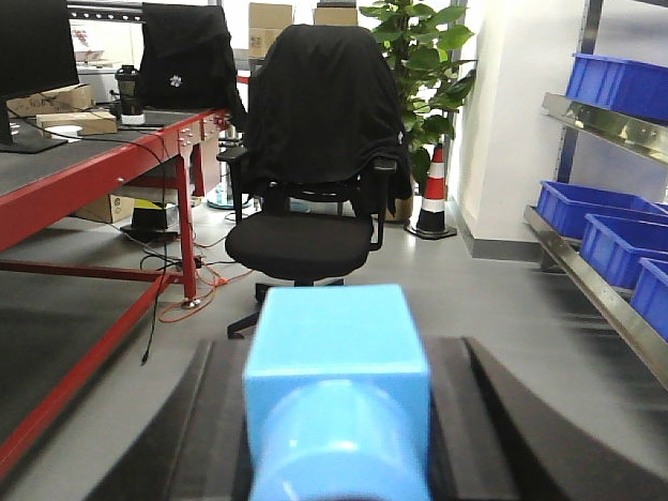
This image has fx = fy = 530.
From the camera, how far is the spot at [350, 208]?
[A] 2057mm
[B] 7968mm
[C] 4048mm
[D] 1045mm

[A]

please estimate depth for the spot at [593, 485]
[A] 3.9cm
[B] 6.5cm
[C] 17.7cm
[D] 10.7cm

[B]

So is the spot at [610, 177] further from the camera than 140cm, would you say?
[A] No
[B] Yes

[B]

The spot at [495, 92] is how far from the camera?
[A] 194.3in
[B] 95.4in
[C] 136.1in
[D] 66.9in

[B]

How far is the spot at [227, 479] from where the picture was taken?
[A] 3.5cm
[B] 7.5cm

[B]

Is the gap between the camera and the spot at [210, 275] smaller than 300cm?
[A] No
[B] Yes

[B]

